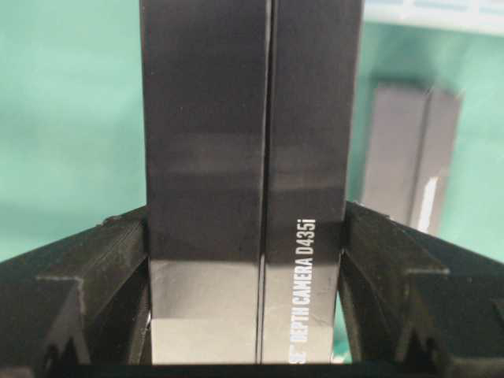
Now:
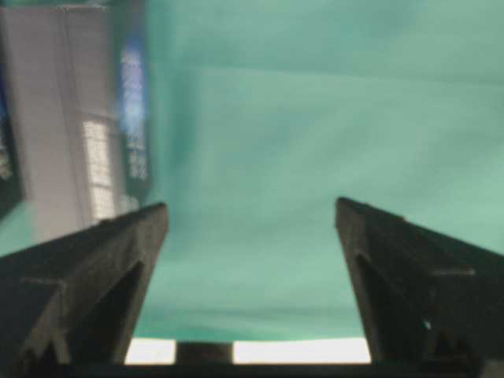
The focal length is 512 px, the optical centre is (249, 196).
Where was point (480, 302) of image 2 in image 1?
on the gripper
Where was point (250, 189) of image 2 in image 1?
out of view
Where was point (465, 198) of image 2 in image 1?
out of view
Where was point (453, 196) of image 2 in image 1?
out of view
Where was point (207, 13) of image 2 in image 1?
out of view
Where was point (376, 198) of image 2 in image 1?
out of view
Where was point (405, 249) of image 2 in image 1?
on the gripper
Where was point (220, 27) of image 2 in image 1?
out of view
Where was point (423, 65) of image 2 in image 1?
out of view
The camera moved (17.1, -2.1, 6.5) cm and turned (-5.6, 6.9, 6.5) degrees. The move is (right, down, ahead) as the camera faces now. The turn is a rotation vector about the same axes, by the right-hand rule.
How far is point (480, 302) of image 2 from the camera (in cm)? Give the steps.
In image 1: it moves with the camera, so can't triangulate
Depth by eye: about 8.2 cm
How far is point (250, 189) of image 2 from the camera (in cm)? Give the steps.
In image 1: out of view, so can't triangulate
Depth by eye: about 38.4 cm
